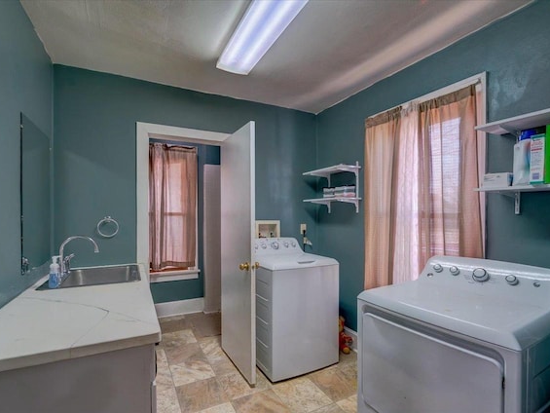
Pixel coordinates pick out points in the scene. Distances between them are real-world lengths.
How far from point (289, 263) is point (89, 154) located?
1.90m

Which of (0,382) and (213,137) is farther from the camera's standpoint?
(213,137)

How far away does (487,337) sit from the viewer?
103 centimetres

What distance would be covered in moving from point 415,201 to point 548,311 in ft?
3.42

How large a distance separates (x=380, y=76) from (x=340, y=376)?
2549mm

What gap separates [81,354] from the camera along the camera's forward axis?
34.7 inches

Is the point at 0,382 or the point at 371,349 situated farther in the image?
the point at 371,349

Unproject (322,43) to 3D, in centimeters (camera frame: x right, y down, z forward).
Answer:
(33, -113, 188)

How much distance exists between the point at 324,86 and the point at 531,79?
1.45 m

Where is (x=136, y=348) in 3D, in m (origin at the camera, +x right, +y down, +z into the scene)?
(-0.51, 0.52, 0.99)

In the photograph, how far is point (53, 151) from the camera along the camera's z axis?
2.09 meters

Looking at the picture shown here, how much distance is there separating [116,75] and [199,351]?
2618mm

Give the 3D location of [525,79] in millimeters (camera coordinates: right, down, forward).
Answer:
(1407, -716, 1579)

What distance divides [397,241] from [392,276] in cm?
29

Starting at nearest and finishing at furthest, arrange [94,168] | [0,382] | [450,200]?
[0,382], [450,200], [94,168]

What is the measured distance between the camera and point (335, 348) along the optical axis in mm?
2393

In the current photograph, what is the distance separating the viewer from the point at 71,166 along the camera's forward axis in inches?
84.7

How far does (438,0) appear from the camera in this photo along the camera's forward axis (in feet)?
4.96

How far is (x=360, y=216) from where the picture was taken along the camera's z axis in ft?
8.67

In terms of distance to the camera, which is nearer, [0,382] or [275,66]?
[0,382]

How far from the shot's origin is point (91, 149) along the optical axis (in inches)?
87.4

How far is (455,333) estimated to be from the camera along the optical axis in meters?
1.12

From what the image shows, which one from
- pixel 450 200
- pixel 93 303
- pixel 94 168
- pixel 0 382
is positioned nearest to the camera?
pixel 0 382
